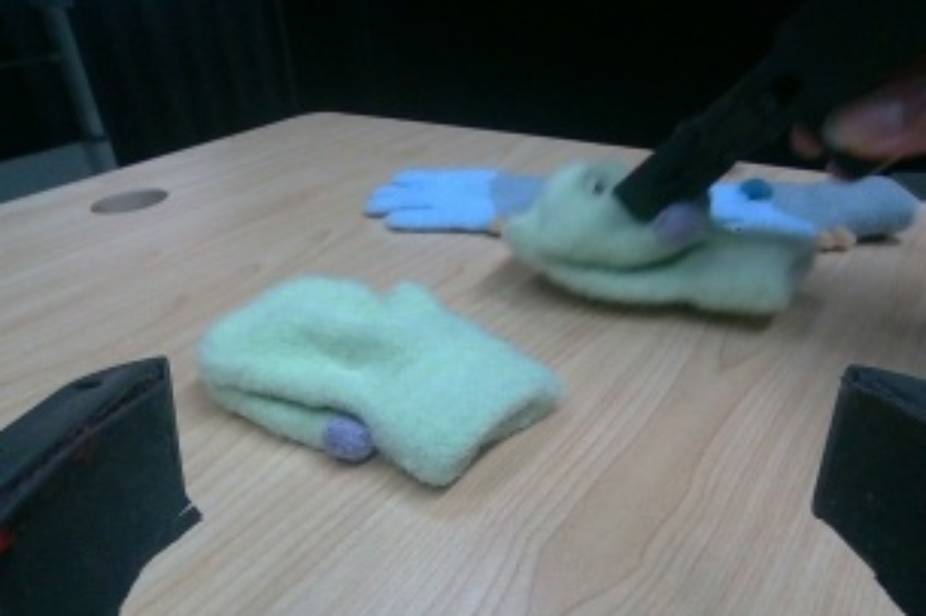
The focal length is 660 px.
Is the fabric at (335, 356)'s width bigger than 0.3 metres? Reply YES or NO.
NO
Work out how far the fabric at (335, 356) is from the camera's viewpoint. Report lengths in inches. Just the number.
8.7
